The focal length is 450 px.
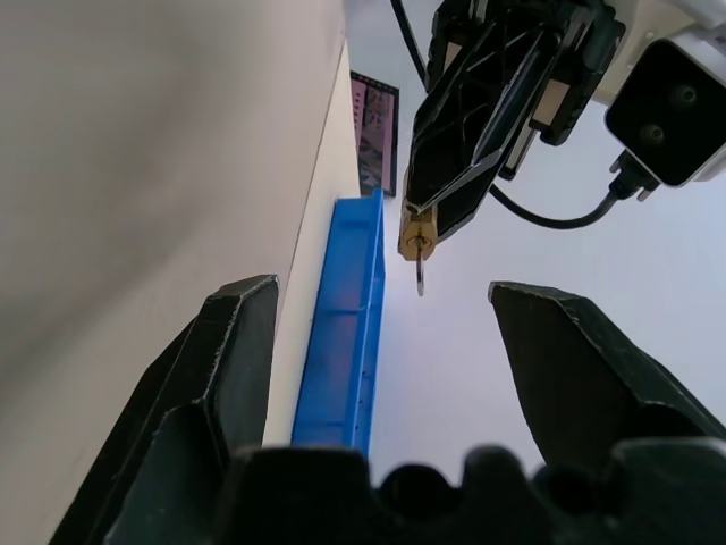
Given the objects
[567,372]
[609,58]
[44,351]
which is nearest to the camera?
[567,372]

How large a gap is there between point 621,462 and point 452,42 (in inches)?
5.23

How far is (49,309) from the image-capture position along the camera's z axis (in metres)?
0.107

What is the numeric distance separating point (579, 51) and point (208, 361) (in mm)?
143

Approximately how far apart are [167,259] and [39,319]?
0.055 metres

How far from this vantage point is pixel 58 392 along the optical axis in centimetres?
11.1

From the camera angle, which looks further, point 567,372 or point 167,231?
point 167,231

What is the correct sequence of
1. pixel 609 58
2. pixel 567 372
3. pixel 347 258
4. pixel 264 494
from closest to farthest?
pixel 264 494 < pixel 567 372 < pixel 609 58 < pixel 347 258

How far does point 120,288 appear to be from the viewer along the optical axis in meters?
0.131

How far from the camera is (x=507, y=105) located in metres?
0.117

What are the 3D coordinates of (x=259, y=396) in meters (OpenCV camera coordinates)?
(-0.017, 0.022, 0.079)

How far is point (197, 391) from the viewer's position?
0.060 m

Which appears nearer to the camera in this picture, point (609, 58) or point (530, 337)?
point (530, 337)

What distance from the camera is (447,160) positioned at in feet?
0.361

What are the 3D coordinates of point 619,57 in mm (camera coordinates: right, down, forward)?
(94, -76, 158)

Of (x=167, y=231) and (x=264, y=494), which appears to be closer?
(x=264, y=494)

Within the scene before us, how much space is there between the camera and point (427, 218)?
0.373 feet

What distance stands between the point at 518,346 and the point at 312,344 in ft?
1.159

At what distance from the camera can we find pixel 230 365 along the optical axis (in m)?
0.067

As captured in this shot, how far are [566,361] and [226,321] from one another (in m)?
0.056

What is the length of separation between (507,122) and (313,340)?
1.129ft

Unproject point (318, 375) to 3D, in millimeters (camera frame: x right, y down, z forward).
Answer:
(-35, 97, 416)

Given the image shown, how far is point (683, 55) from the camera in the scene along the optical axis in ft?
0.459
